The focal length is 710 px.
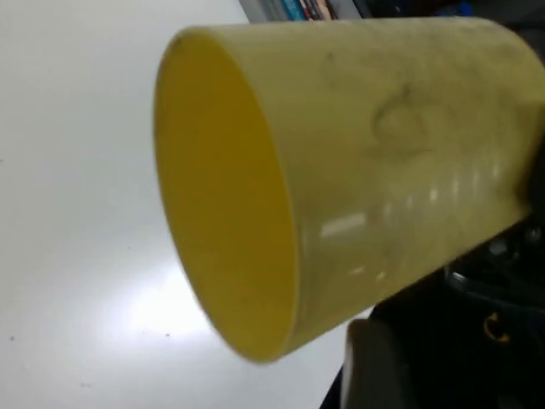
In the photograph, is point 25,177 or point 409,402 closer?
point 409,402

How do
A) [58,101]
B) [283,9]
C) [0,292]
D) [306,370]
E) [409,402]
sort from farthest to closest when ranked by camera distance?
[283,9] > [306,370] > [58,101] > [0,292] > [409,402]

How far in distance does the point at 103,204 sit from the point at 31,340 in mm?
125

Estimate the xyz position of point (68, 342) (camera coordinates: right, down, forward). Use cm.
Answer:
(-11.7, 7.9, 40.4)

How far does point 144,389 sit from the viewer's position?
44.1 cm

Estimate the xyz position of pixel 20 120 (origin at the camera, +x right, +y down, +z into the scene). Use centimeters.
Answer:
(-16.1, -5.4, 44.9)

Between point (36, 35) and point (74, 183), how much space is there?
11.7cm

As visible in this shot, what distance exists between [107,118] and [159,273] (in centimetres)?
12.5

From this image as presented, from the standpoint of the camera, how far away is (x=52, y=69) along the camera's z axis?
19.57 inches

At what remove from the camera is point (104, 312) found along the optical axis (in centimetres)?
44.0

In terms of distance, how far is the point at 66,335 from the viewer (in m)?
0.41

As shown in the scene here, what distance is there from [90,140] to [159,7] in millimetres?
233

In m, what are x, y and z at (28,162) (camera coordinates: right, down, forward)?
(-0.152, -0.026, 0.439)

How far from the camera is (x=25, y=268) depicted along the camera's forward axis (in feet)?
1.31

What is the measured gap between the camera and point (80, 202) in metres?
0.46

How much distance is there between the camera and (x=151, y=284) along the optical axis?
0.49 m

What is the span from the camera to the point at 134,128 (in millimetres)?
554

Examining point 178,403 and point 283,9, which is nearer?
point 178,403

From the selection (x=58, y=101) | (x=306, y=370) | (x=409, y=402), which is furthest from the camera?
(x=306, y=370)

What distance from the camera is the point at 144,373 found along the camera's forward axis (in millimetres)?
447

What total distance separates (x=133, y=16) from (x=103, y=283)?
0.28 meters

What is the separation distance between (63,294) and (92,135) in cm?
13.5

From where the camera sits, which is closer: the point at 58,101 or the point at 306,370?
the point at 58,101
